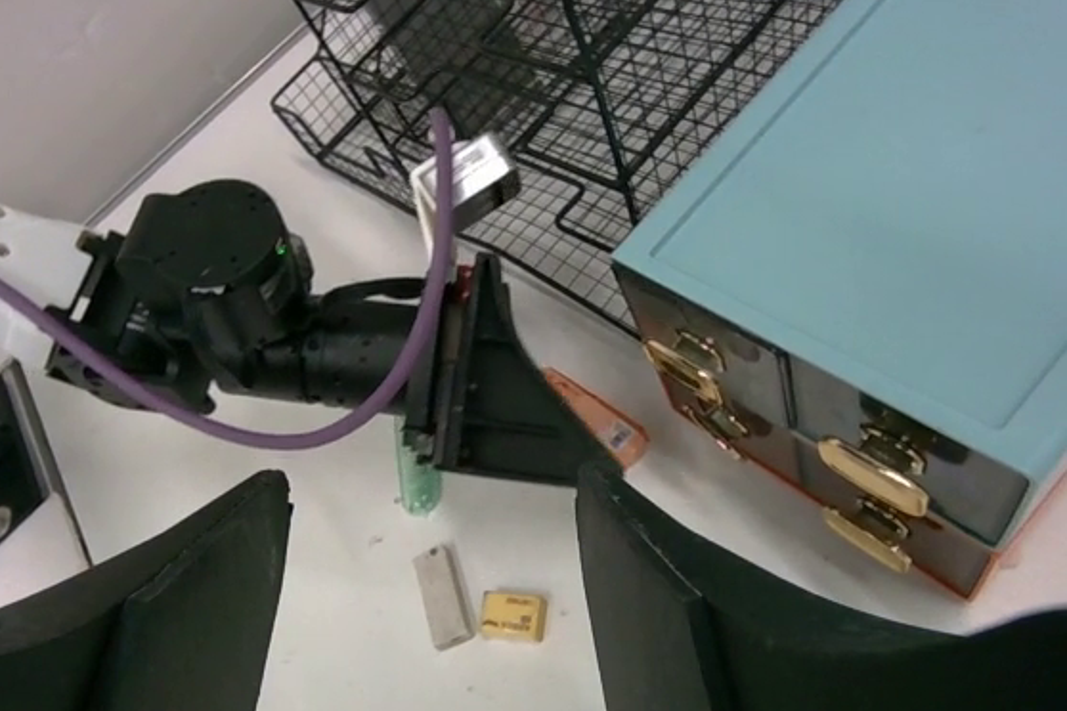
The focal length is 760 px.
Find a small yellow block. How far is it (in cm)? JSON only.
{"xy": [507, 614], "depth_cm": 39.4}
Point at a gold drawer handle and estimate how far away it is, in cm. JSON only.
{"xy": [848, 461], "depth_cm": 26.2}
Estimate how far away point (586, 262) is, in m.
0.499
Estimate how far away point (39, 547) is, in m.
0.585
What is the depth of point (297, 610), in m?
0.462
